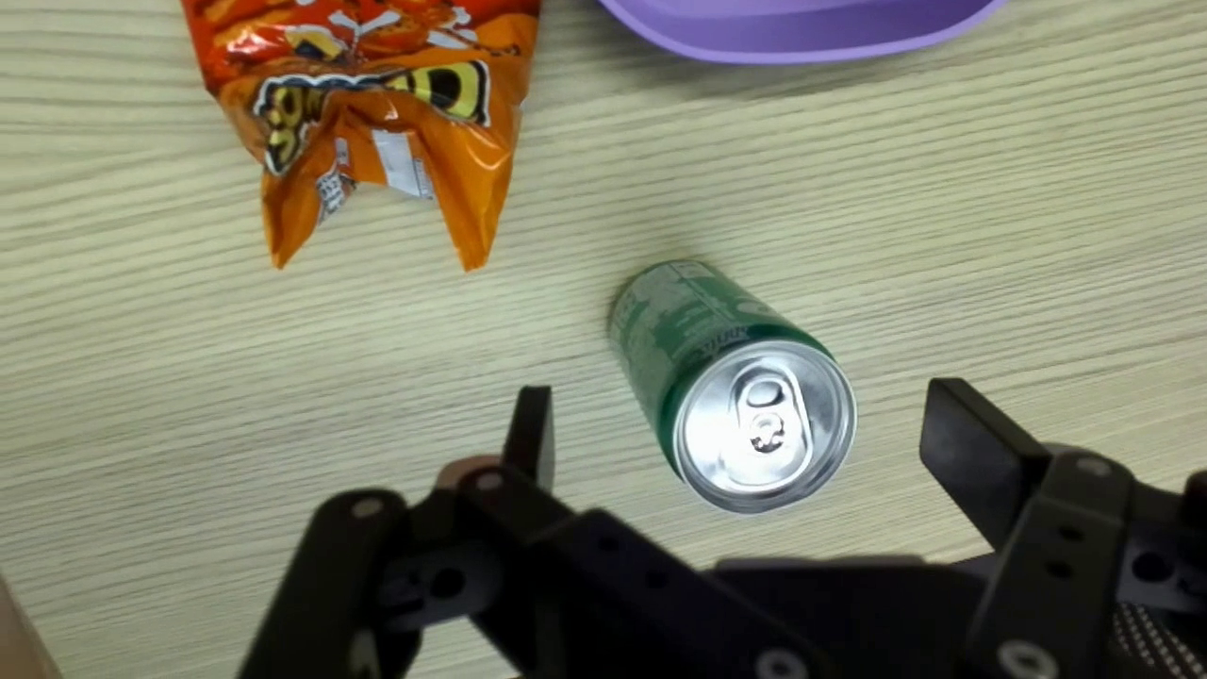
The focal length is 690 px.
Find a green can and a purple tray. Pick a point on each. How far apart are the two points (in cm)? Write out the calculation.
Green can: at (732, 382), depth ~ 18.8 cm
Purple tray: at (801, 41), depth ~ 24.0 cm
Offset across the image ~ 12.0 cm
Depth offset = 24.0 - 18.8 = 5.2 cm
Straight-line distance = sqrt(offset across the image**2 + depth offset**2) = sqrt(12.0**2 + 5.2**2) = 13.1 cm
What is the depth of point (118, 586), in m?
0.28
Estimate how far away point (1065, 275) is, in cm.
31.7
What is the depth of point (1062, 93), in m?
0.29
